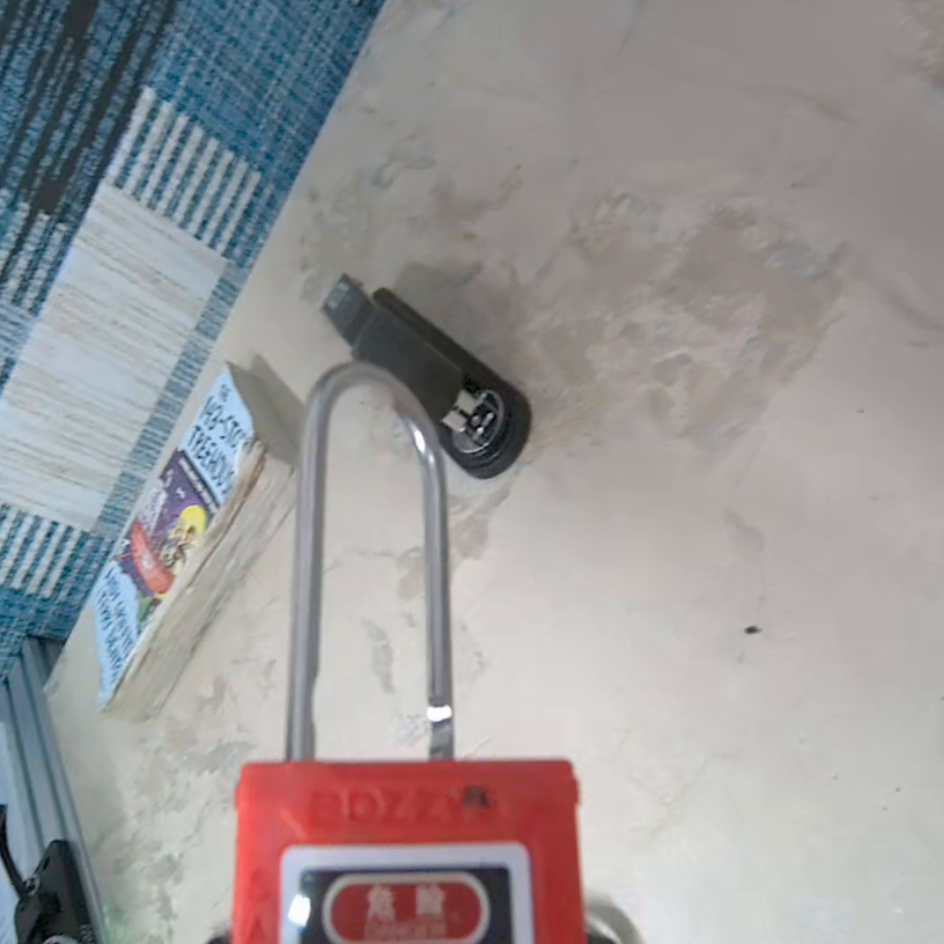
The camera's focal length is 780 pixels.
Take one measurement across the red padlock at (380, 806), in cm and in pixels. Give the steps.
Real size ~ 3.8 cm
Opposite edges: (237, 806), (575, 806)
Size in the image = 575 - 237 = 338 px
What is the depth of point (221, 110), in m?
0.597
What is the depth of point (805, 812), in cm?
23.0
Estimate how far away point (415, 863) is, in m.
0.086
